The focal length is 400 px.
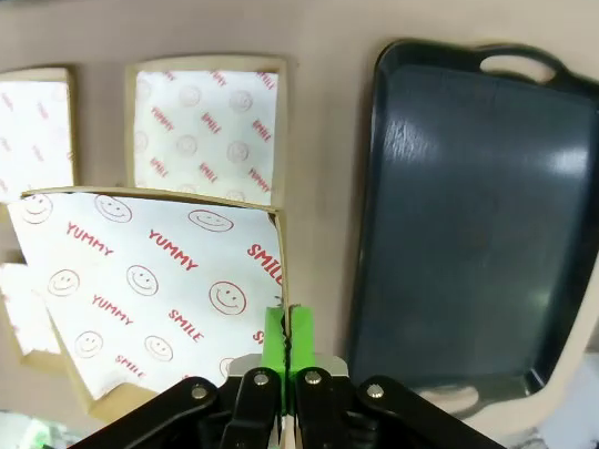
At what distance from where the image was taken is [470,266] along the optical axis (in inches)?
15.39

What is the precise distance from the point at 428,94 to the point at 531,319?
0.977 ft

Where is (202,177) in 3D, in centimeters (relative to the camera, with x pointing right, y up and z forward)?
(-8.7, 4.2, 35.3)

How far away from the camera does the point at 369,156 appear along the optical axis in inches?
12.90

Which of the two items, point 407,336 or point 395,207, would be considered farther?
point 407,336

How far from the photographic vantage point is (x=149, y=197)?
5.96 inches

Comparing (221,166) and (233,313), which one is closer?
(233,313)

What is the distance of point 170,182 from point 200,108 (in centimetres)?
7.3

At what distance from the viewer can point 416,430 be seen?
8.2cm

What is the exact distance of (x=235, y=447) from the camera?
0.075 metres

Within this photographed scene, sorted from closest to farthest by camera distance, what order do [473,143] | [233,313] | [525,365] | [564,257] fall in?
[233,313], [473,143], [564,257], [525,365]

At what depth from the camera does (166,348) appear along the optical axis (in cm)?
18.1

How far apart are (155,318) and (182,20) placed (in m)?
0.257

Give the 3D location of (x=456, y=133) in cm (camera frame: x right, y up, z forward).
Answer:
(14.4, 8.3, 34.4)

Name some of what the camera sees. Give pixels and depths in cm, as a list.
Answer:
- box wall (148, 281): 16.6 cm

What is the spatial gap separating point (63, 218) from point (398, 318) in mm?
340

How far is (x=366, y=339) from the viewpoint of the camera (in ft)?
1.365

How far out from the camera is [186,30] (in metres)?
0.309
